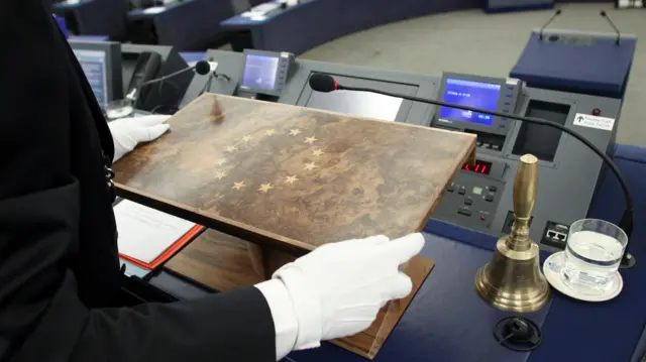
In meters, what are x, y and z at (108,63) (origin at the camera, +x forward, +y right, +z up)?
(1.77, -0.76, 0.42)

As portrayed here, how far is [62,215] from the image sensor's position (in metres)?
0.47

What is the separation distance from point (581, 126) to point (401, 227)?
0.66 metres

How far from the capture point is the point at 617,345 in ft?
2.29

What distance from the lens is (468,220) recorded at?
103 cm

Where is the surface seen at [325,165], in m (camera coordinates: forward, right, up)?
(0.74, 0.00, 0.02)

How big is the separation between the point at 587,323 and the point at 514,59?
3.44 metres

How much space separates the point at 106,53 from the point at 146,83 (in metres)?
0.20

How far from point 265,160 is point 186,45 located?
407cm

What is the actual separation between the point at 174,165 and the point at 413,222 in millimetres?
411

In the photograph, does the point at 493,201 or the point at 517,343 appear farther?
the point at 493,201

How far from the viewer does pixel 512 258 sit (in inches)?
29.0

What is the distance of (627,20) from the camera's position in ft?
14.5

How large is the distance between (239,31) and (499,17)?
2577mm

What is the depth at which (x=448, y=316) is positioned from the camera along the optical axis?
0.77 m

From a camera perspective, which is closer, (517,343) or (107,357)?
(107,357)

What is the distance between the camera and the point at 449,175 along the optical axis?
0.67 metres

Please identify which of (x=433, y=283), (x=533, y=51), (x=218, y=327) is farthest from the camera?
(x=533, y=51)

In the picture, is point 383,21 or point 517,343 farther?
point 383,21

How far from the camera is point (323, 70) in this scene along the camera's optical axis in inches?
55.6

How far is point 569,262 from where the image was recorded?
792mm

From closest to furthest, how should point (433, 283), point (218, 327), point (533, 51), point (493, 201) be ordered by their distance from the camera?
point (218, 327) < point (433, 283) < point (493, 201) < point (533, 51)

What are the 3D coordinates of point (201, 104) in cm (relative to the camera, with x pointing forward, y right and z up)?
(101, -25, 16)
